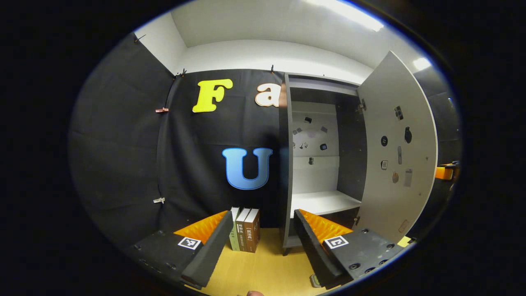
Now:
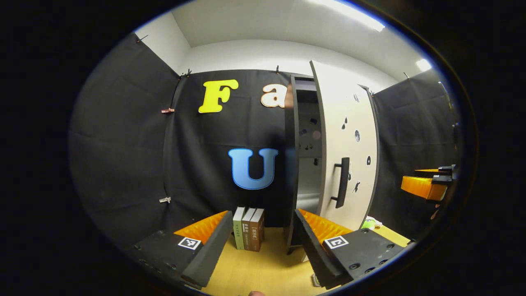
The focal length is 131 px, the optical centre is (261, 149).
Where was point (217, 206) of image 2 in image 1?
[211, 207]
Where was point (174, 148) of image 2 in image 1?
[168, 147]
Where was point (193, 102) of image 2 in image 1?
[187, 101]
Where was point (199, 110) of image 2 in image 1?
[193, 109]
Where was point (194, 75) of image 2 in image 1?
[189, 75]
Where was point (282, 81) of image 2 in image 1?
[276, 80]
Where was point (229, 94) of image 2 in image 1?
[223, 93]
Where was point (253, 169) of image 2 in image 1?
[248, 169]
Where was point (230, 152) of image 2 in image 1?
[224, 151]
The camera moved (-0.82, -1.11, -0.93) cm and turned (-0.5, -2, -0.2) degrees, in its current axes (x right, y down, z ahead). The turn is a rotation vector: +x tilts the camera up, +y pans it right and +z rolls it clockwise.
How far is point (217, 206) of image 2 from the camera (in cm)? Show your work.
In image 1: (211, 207)
Lens distortion: too large to triangulate
Estimated depth ≈ 79.6 cm
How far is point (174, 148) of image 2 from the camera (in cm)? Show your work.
In image 1: (168, 147)
Lens distortion: too large to triangulate
Estimated depth ≈ 76.9 cm
